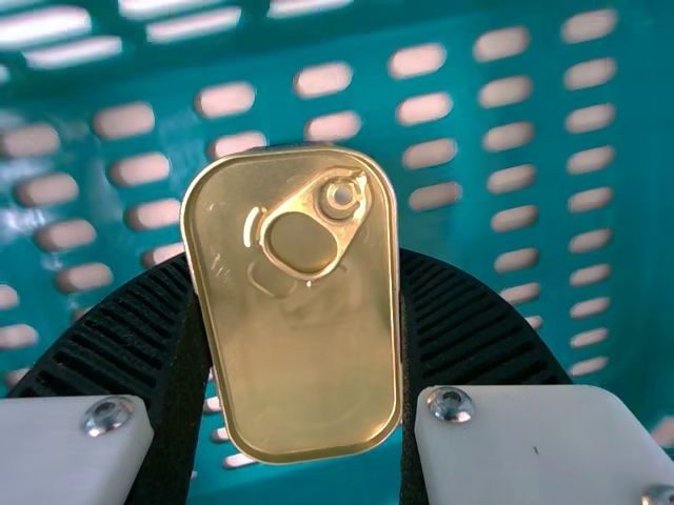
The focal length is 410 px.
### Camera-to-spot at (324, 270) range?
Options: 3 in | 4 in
4 in

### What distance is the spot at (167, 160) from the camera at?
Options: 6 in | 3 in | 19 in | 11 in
6 in

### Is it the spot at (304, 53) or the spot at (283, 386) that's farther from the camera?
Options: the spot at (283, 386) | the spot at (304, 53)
the spot at (304, 53)

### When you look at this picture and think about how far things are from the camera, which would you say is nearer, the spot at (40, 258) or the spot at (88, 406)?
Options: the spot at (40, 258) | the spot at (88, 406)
the spot at (88, 406)

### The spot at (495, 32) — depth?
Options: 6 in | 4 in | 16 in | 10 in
6 in

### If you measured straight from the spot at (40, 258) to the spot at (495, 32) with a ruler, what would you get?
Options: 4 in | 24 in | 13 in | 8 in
8 in

